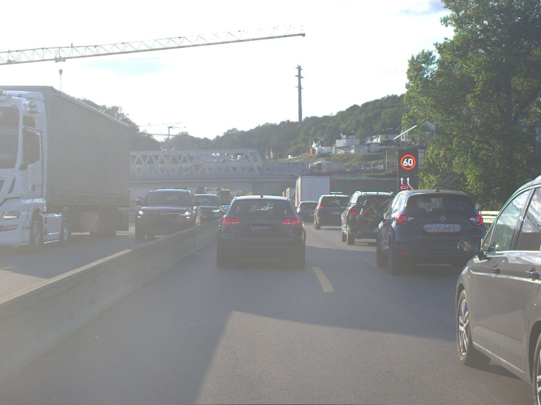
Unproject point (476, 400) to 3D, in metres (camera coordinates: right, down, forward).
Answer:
(1.49, 1.42, 8.38)

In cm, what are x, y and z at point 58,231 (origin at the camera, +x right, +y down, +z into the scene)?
(-519, 71, 2842)

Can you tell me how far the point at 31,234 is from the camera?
26698mm

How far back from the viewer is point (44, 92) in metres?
29.5

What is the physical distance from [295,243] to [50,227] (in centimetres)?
880

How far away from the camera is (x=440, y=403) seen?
322 inches

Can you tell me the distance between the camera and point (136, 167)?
41221mm

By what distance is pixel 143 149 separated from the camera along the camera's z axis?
141ft

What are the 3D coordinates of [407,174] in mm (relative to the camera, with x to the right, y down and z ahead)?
(8924, -1831, 75453)

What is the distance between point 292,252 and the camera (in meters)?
21.0

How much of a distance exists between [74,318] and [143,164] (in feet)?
104

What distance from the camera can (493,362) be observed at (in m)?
9.07

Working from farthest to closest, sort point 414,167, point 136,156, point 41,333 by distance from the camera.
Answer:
point 414,167 → point 136,156 → point 41,333

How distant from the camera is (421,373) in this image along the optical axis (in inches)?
374

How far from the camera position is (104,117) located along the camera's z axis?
35092 mm

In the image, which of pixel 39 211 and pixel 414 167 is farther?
pixel 414 167

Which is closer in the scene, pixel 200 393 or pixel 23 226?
pixel 200 393

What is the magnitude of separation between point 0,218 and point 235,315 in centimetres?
1446

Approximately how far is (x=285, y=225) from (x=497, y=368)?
12.0 m

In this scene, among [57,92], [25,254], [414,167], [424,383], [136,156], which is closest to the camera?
[424,383]

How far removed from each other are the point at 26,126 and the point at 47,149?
819 mm

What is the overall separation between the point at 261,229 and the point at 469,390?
497 inches

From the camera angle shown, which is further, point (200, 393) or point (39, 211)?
point (39, 211)
